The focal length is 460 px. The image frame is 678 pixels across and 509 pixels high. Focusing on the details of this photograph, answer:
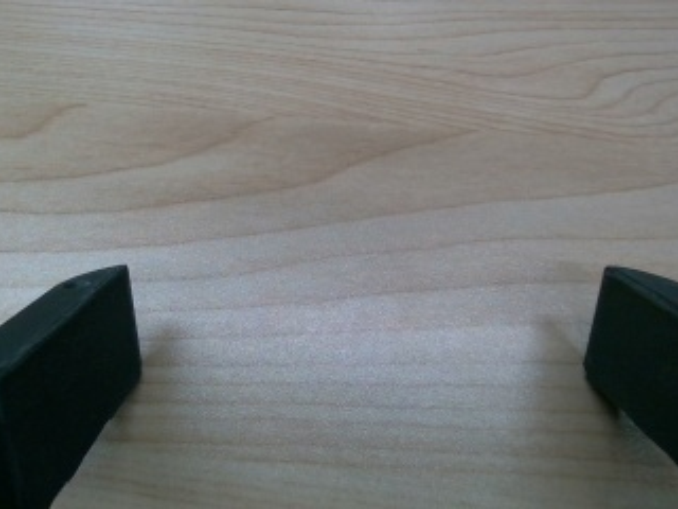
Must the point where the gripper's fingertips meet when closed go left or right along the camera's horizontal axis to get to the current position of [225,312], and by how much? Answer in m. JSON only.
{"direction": "left", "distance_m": 0.030}

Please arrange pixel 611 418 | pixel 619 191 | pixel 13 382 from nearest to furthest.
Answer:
1. pixel 13 382
2. pixel 611 418
3. pixel 619 191

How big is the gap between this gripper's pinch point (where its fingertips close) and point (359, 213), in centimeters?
1.7

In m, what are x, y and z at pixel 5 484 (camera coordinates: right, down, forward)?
(-0.040, 0.028, 0.054)

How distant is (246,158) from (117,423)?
7.0cm

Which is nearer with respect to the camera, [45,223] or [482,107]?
[45,223]

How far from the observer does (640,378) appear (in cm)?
7.5

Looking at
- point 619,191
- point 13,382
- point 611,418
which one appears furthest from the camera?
point 619,191

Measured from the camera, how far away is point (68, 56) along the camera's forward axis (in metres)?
0.136

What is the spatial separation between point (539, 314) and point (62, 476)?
95mm

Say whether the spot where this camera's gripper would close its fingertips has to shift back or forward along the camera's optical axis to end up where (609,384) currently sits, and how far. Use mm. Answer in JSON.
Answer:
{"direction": "back", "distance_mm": 25}

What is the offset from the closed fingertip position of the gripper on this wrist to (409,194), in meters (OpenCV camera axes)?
(0.013, -0.022, 0.005)

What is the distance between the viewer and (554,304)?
106 millimetres

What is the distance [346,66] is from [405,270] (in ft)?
0.221

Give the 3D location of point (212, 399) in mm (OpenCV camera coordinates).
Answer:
(-26, 30, 94)

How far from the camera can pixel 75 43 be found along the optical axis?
13.8 centimetres

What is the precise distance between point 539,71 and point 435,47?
0.031 m

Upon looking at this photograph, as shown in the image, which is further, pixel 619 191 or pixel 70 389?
pixel 619 191

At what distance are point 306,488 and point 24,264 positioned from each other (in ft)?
0.270

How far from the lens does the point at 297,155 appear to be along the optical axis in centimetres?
12.2

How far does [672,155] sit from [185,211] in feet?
0.425

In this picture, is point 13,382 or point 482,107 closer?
point 13,382

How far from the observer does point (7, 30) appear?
5.50 inches

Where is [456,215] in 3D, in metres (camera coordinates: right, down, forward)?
(0.029, -0.010, 0.116)

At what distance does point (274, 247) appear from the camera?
110mm

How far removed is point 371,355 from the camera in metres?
0.099

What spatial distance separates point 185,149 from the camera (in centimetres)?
12.1
